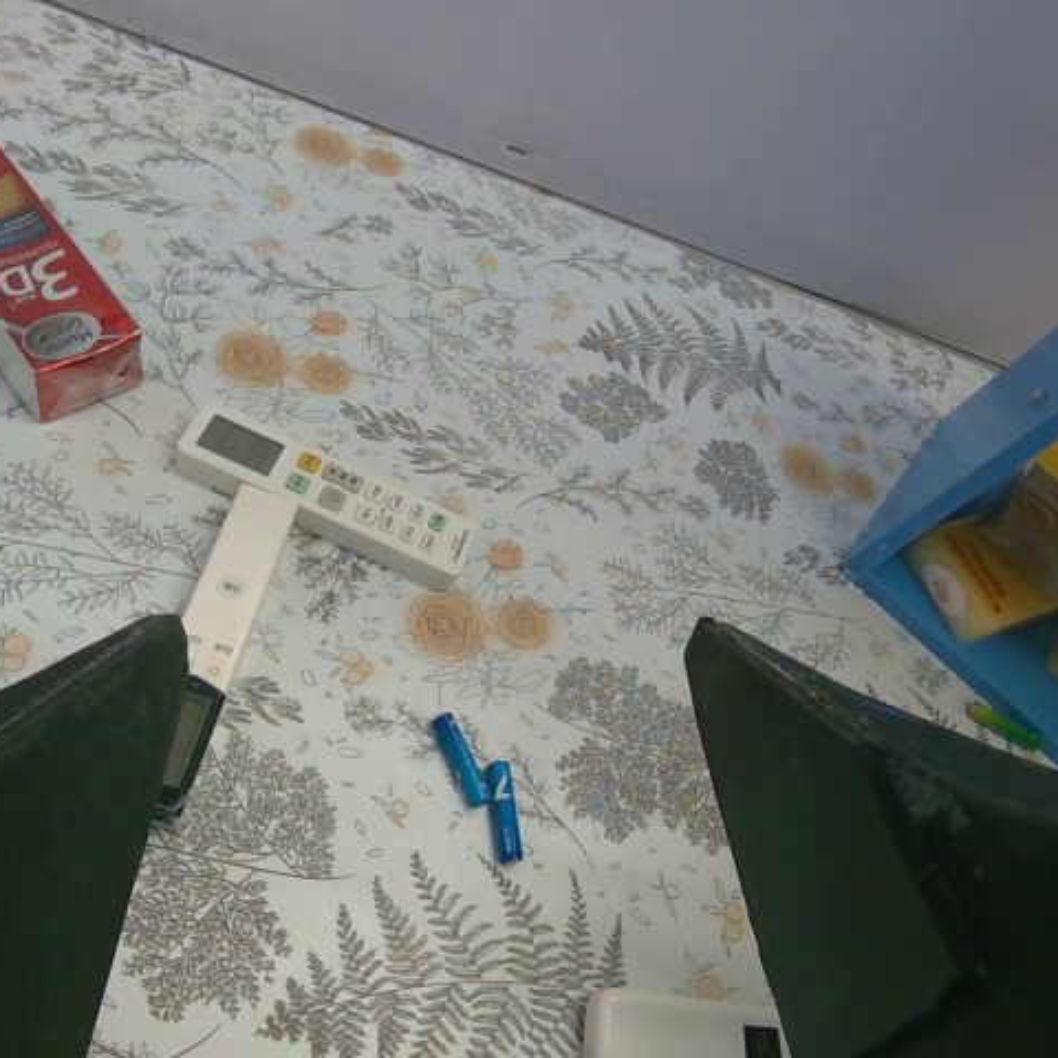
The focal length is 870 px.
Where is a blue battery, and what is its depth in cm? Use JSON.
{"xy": [459, 759], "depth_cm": 38.3}
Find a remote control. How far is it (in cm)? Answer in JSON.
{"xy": [362, 512], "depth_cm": 41.9}
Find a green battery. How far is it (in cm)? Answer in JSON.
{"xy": [1023, 737], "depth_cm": 49.3}
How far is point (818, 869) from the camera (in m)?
0.099
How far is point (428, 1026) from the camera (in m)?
0.332
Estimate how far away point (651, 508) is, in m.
0.505
